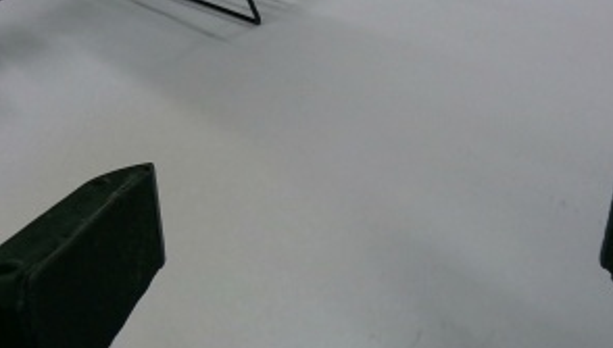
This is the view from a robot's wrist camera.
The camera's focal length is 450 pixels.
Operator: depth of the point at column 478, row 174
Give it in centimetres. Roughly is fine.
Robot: Roughly 20 centimetres.
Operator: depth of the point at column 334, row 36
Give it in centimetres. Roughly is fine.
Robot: Roughly 31 centimetres.
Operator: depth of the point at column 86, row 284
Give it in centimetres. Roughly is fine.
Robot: Roughly 7 centimetres.
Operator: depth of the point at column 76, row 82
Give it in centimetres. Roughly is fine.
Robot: Roughly 36 centimetres.
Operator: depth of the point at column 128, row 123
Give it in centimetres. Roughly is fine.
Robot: Roughly 30 centimetres.
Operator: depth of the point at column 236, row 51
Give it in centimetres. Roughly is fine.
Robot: Roughly 33 centimetres.
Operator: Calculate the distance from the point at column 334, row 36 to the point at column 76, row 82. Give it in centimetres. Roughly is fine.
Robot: Roughly 21 centimetres.
